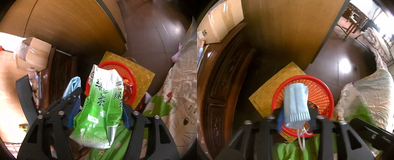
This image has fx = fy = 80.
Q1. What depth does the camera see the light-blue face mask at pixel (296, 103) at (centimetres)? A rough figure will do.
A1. Close to 9 cm.

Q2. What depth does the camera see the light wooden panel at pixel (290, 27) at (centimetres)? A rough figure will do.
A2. Close to 30 cm.

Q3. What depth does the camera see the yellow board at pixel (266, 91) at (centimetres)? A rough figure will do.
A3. Close to 41 cm.

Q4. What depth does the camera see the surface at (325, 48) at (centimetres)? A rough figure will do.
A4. Close to 80 cm.

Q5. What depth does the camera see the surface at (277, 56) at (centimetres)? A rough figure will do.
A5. Close to 57 cm.

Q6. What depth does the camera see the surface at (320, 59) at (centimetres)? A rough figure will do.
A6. Close to 73 cm.

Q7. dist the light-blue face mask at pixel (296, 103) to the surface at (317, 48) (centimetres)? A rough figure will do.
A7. They're about 40 cm apart.

